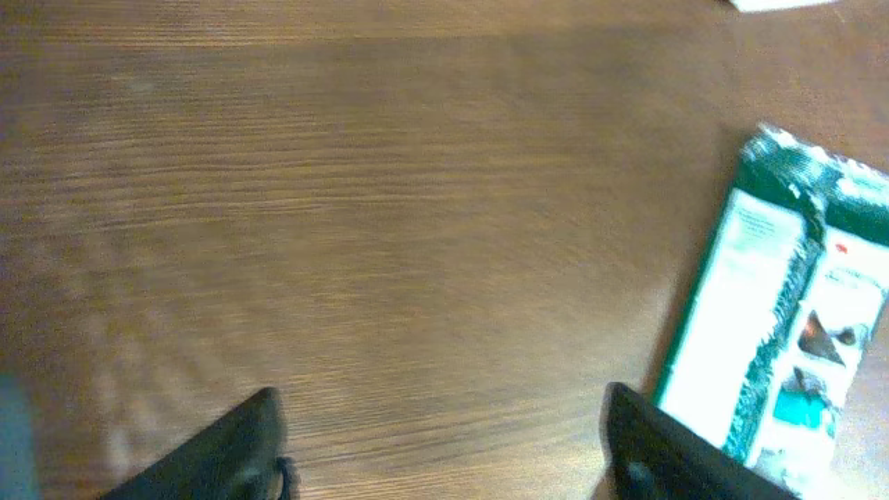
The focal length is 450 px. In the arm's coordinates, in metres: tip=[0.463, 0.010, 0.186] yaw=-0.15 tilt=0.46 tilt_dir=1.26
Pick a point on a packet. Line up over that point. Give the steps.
Packet: at (792, 286)
Spot straight below the gripper: (419, 300)
Error right in the image ~ 0.262 m
Error up in the image ~ 0.010 m
Image right, in the arm's axes = (cos(yaw), sin(yaw)) = (cos(-0.15), sin(-0.15)) = (0.989, -0.149)
Image up, in the arm's axes = (-sin(yaw), cos(yaw)) = (0.149, 0.989)
Move = error right * image right + error up * image up = 0.262 * (0.989, -0.149) + 0.010 * (0.149, 0.989) = (0.261, -0.029) m
New position = tip + move = (0.463, 0.010) + (0.261, -0.029) = (0.724, -0.019) m
Distance to move = sqrt(0.261**2 + (-0.029)**2) = 0.263 m
Lined up to begin with (within 0.02 m)? 0.263 >= 0.02, so no
